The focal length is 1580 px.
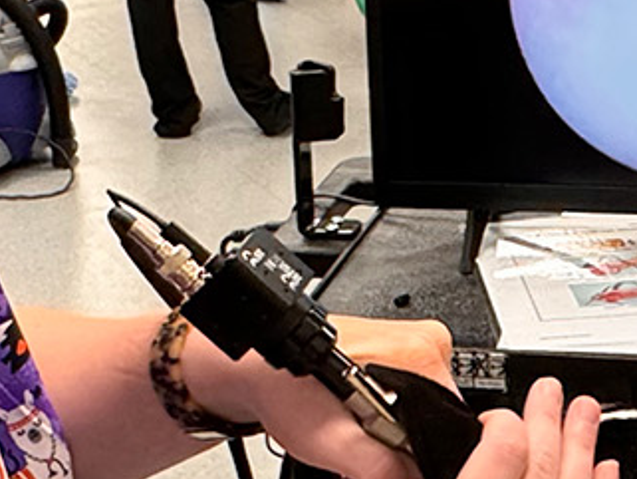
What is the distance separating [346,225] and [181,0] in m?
4.79

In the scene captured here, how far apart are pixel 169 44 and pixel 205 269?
3546 millimetres

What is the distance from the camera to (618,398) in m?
1.46

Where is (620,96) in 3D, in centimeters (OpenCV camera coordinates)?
(30, -14, 156)

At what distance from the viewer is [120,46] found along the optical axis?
18.3 ft

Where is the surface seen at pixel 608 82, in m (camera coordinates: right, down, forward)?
(0.29, -0.16, 1.55)

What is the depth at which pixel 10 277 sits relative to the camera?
11.7ft

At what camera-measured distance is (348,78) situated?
5033 mm

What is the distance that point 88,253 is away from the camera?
372 cm

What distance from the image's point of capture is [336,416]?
111 centimetres

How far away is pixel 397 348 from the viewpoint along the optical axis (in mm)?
1204

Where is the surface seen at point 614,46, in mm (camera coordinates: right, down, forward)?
(294, -190, 1537)

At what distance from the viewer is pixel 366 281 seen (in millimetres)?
1668

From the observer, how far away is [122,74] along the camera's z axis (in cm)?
526
